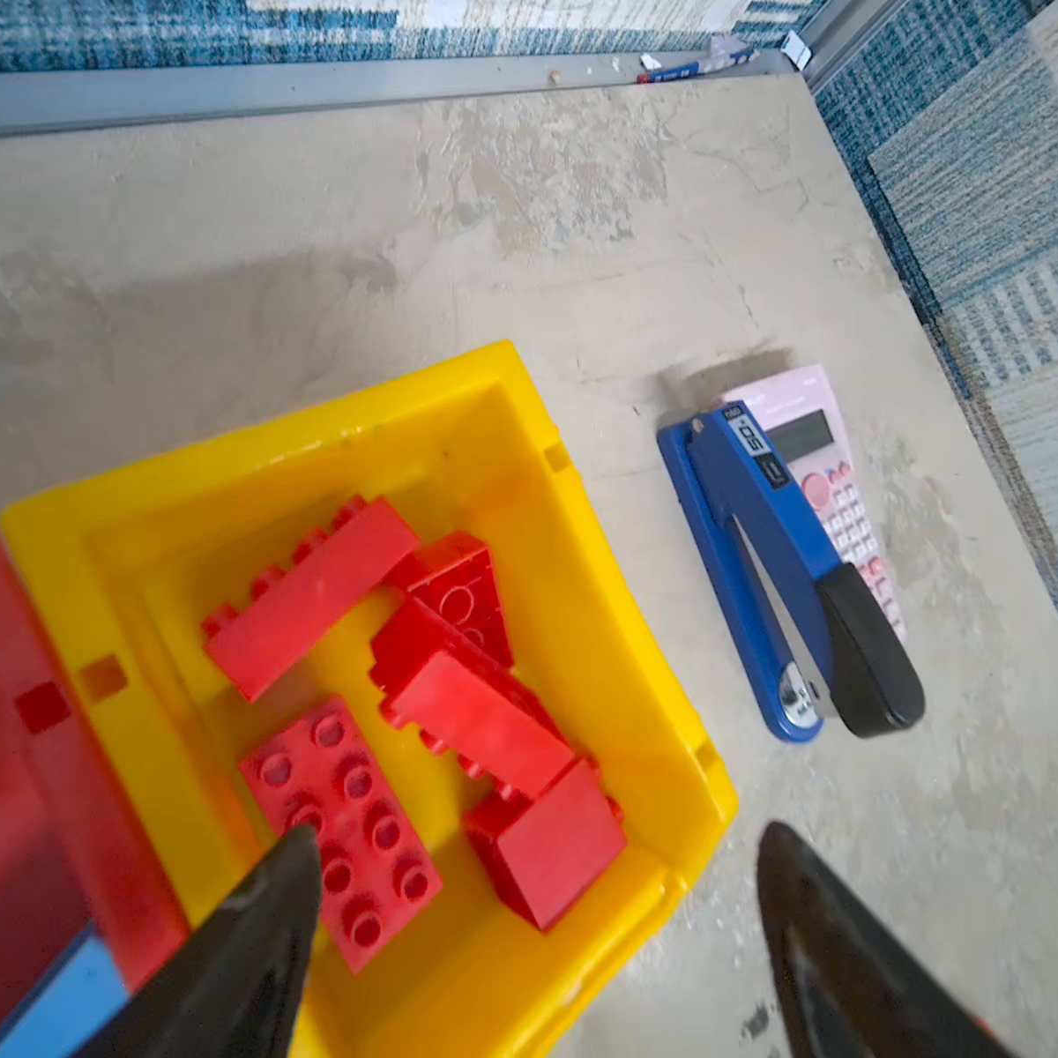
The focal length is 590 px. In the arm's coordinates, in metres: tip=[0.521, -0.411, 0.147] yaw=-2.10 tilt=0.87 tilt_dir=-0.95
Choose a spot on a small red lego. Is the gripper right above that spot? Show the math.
Small red lego: at (548, 846)
Spot straight below the gripper: (390, 787)
Gap right in the picture ≈ 0.047 m
Gap up in the picture ≈ -0.018 m
Picture right, in the arm's axes = (cos(yaw), sin(yaw)) = (cos(-2.10), sin(-2.10)) = (-0.505, -0.863)
Picture up, in the arm's axes = (-sin(yaw), cos(yaw)) = (0.863, -0.505)
Move = gap right · picture right + gap up · picture up = 0.047 · (-0.505, -0.863) + (-0.018) · (0.863, -0.505) = (-0.039, -0.031) m
Goal = tip + move = (0.521, -0.411) + (-0.039, -0.031) = (0.482, -0.442) m
Length of the move = √((-0.039)² + (-0.031)²) = 0.050 m
Lined up (within 0.02 m)? 0.050 ≥ 0.02, so no
